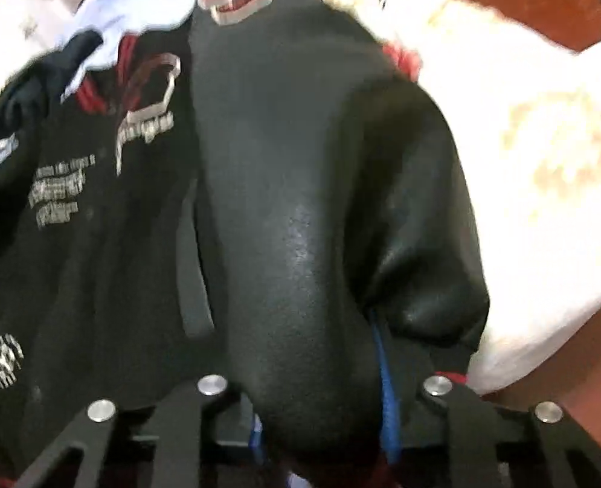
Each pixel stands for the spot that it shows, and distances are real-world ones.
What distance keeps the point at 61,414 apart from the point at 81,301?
3.50 inches

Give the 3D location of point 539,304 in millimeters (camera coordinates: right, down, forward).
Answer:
(110, 30, 145)

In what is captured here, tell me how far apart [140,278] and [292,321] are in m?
0.17

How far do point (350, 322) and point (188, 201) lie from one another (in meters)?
0.16

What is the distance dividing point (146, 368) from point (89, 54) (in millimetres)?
792

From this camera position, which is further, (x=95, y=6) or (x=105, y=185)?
(x=95, y=6)

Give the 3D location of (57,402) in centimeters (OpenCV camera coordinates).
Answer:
(-18.3, 11.9, 21.4)

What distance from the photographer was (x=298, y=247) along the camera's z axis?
9.3 centimetres

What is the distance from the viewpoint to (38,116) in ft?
1.88

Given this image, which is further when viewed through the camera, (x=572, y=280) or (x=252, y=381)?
(x=572, y=280)

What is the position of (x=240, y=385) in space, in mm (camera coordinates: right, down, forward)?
(-15, 35, 87)

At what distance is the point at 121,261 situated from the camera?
243 millimetres

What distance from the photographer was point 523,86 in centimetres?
20.4

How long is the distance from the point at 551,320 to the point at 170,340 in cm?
19.1

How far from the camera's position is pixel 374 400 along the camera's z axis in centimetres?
8.2

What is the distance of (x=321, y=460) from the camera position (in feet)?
0.27

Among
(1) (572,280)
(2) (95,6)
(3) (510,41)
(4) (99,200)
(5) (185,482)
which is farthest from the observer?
(2) (95,6)

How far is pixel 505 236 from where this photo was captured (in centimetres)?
16.0

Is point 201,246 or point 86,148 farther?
point 86,148

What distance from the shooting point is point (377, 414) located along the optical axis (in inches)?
3.19

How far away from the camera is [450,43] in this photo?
0.28 metres

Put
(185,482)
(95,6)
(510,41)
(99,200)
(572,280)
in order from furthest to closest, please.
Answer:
(95,6) → (99,200) → (510,41) → (572,280) → (185,482)
